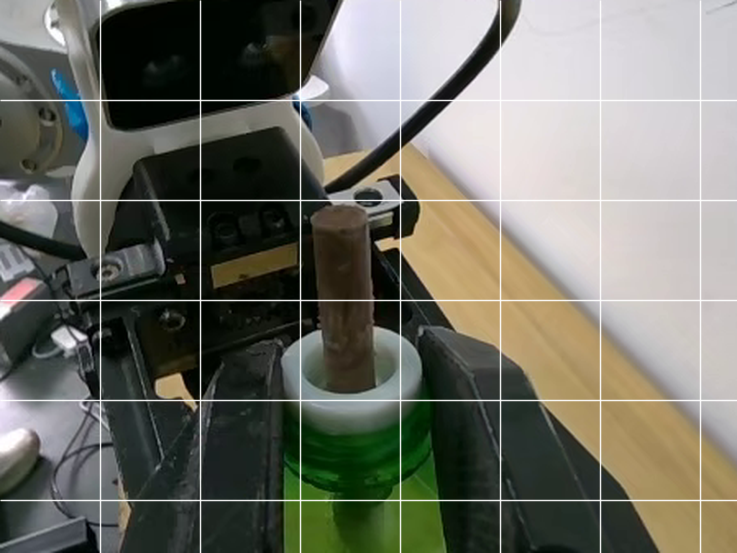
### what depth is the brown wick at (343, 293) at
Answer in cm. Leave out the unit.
8.9

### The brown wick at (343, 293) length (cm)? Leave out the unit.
2.8

